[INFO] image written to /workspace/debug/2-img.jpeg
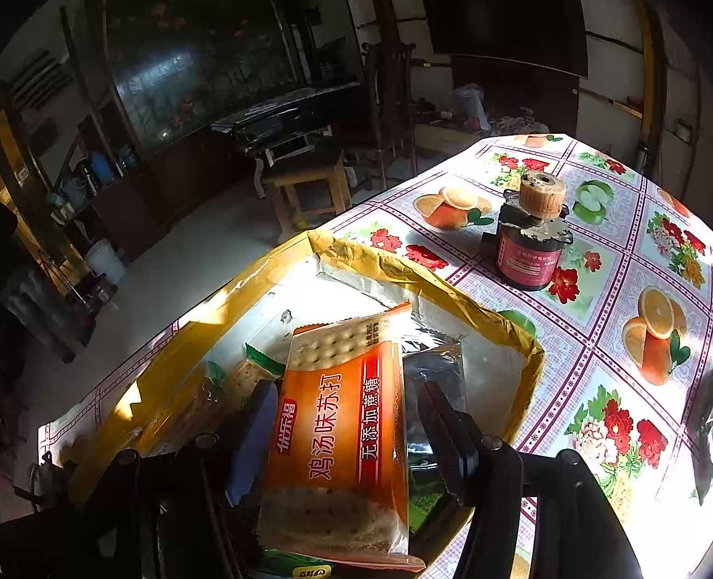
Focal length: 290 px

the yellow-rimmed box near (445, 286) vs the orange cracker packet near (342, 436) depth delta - 7.4 centimetres
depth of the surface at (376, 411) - 10.1 centimetres
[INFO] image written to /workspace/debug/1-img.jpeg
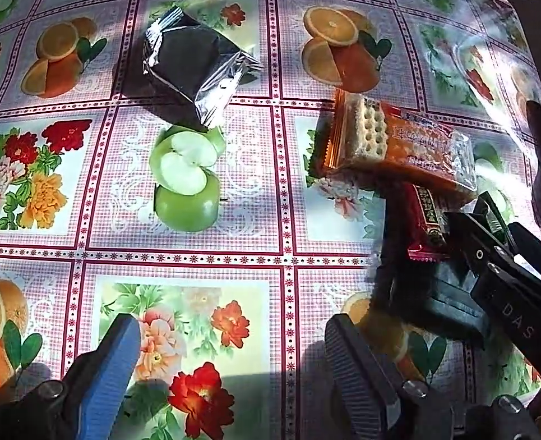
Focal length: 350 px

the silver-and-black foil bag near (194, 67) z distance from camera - 22.5 centimetres
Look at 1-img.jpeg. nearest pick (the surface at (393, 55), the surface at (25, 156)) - The surface at (25, 156)
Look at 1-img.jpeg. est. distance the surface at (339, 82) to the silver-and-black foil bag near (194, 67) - 11.3 centimetres
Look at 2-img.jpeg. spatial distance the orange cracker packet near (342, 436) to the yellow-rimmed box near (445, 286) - 11.1 centimetres
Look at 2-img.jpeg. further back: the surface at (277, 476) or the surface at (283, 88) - The surface at (283, 88)
